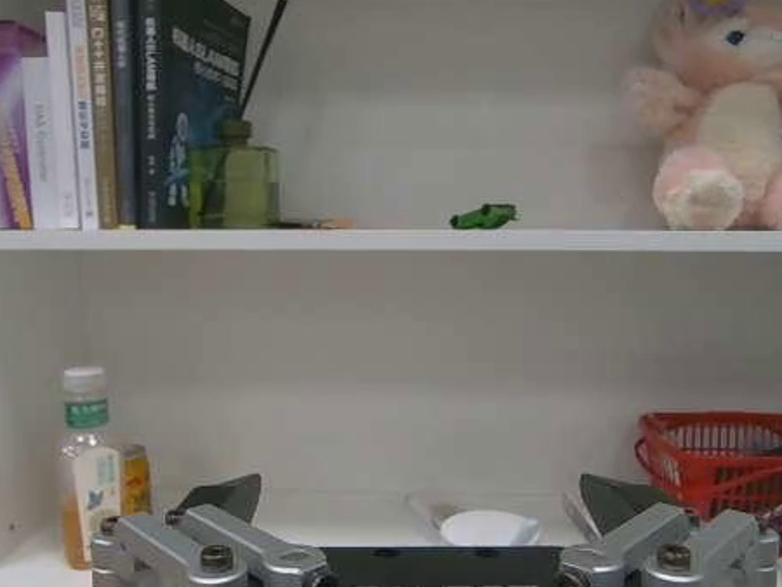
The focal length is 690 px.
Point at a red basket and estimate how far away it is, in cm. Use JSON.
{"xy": [715, 459], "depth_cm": 70.5}
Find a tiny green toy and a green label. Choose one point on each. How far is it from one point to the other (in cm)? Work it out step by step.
Tiny green toy: pixel (494, 216), depth ~ 74.8 cm
Green label: pixel (80, 415), depth ~ 69.3 cm
Gap in the image plane ~ 47.9 cm
Depth gap = 74.8 - 69.3 = 5.5 cm
Distance = sqrt(gap in the image plane**2 + depth gap**2) = sqrt(47.9**2 + 5.5**2) = 48.2 cm
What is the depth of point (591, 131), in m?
0.840
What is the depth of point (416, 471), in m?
0.912
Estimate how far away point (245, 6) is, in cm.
83.6
